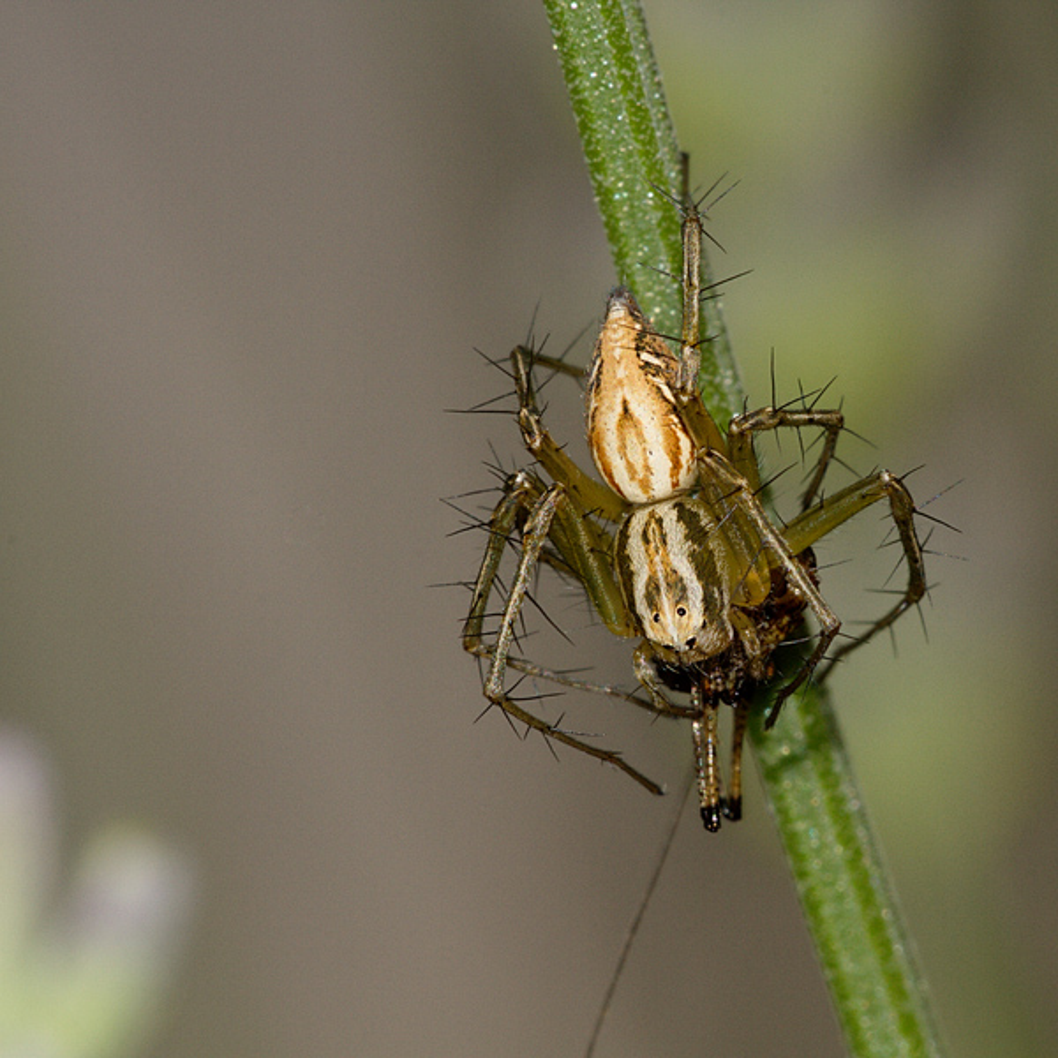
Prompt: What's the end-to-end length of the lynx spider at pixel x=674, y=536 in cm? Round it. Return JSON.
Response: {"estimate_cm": 1}

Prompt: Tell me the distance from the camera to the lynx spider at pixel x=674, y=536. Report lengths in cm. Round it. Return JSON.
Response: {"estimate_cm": 4}

